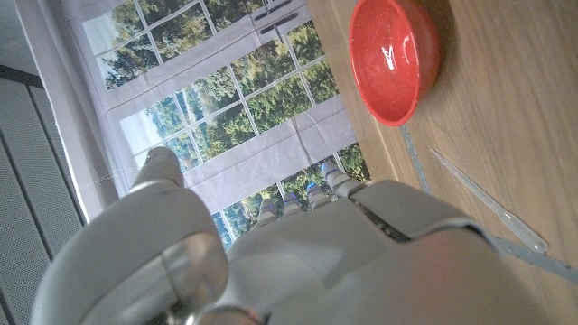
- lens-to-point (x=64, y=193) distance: 44.1 inches
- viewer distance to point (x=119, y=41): 26.1 inches
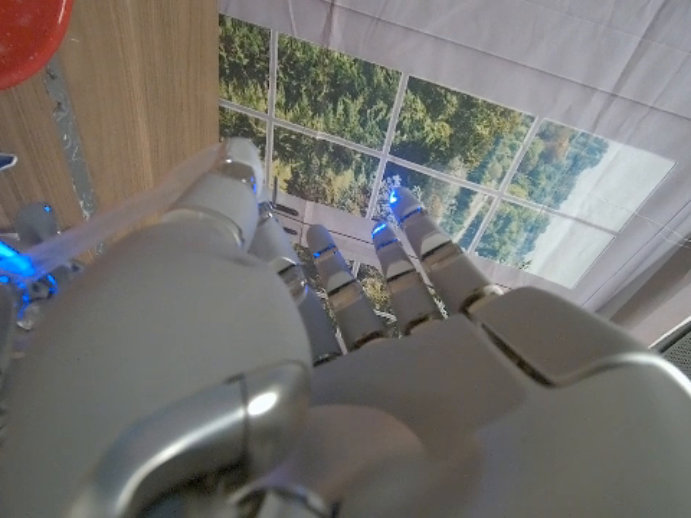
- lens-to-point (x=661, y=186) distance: 17.2 inches
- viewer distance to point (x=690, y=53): 14.1 inches
